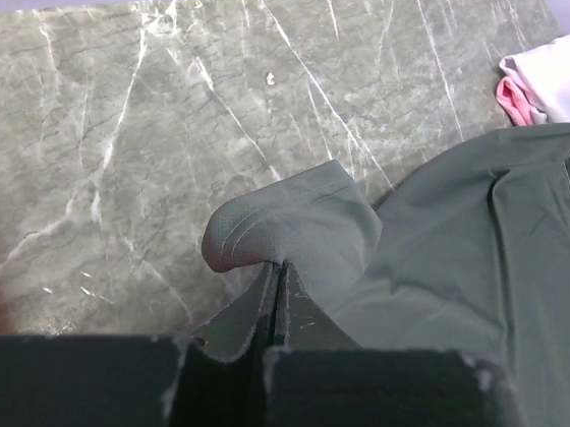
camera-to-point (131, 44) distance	31.9 cm
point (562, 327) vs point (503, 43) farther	Point (503, 43)
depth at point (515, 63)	50.8 cm
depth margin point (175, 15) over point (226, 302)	4.9 cm
